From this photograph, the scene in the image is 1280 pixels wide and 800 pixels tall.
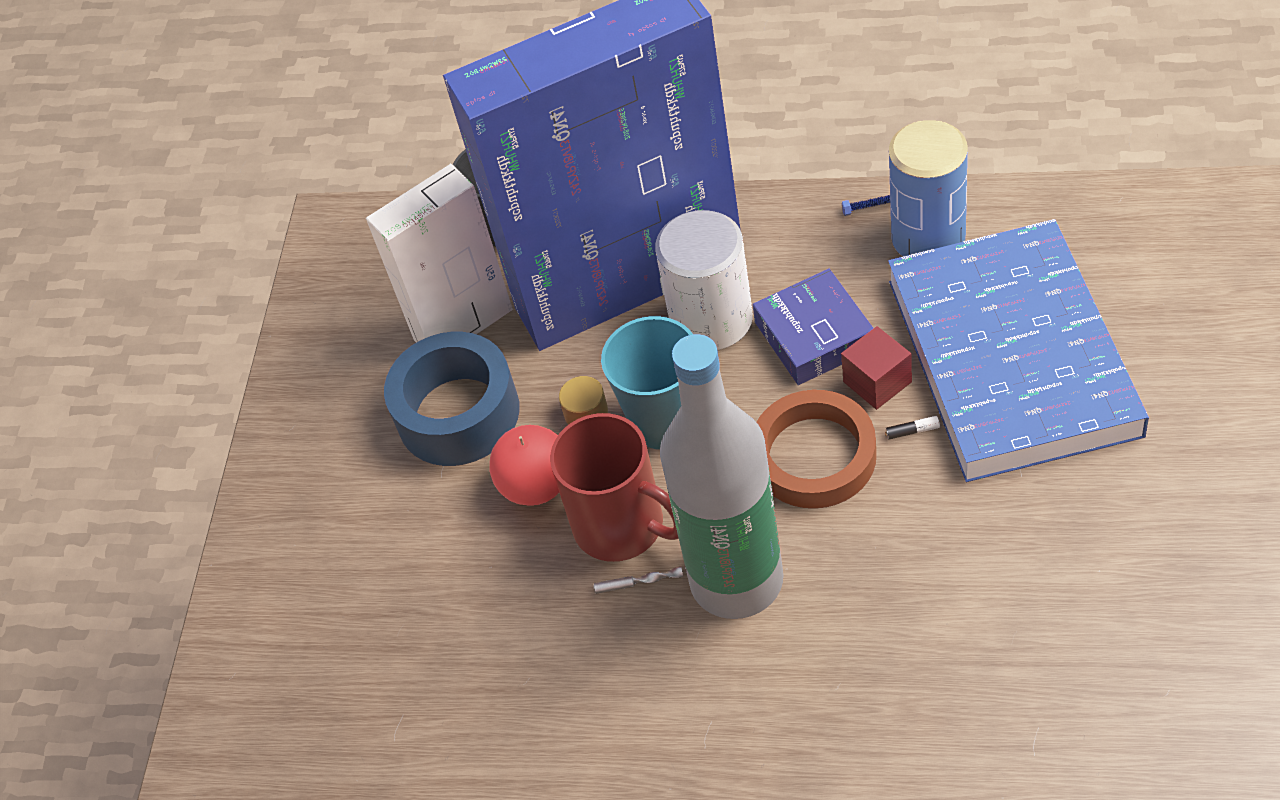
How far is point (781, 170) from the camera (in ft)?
8.779

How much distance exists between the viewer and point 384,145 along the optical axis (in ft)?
9.267

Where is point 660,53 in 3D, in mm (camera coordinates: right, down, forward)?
(16, -270, 1367)

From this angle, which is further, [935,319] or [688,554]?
[935,319]

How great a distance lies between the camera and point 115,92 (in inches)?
117.64

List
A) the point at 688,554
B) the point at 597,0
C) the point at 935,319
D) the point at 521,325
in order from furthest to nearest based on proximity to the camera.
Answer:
the point at 597,0 > the point at 521,325 > the point at 935,319 > the point at 688,554

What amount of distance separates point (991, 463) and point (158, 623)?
4.413 ft

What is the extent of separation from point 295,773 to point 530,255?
460 mm

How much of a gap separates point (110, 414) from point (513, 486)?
1330mm

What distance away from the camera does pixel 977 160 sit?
2634 millimetres

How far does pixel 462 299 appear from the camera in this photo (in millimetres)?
1546

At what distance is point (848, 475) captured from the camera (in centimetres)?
141.9

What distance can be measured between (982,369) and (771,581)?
0.861 feet

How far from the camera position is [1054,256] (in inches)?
59.56

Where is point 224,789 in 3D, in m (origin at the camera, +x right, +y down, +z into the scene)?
(-0.322, 0.302, 1.359)

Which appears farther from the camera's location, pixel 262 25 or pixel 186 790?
pixel 262 25

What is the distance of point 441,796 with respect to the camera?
133.1 centimetres
